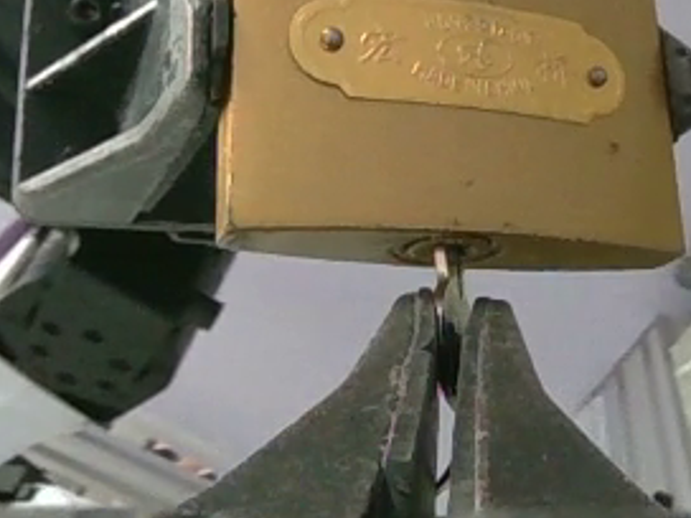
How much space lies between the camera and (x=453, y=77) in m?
0.148

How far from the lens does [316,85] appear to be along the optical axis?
0.144m

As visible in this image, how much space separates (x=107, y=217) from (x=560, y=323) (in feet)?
1.962

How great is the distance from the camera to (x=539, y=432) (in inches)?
3.68

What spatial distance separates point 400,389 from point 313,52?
0.181 feet

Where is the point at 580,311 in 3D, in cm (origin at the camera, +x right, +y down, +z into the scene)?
(16.5, 3.6, 76.2)

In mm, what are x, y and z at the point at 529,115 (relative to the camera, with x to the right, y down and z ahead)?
(26, -20, 150)

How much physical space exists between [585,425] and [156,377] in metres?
0.478

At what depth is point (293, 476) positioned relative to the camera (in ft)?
0.284

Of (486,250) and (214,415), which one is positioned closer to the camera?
(486,250)

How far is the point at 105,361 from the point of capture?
0.364 m

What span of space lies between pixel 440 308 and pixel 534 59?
4.1cm

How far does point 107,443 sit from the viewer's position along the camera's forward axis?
0.841 metres

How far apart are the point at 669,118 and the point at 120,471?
28.33 inches

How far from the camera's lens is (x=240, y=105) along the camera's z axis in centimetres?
14.3

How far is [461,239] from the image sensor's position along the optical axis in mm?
150

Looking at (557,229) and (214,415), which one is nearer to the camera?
(557,229)

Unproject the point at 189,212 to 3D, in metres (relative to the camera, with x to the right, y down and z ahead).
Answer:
(-0.029, -0.009, 0.220)

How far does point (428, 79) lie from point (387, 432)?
0.065 meters

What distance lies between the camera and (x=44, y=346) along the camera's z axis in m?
0.369
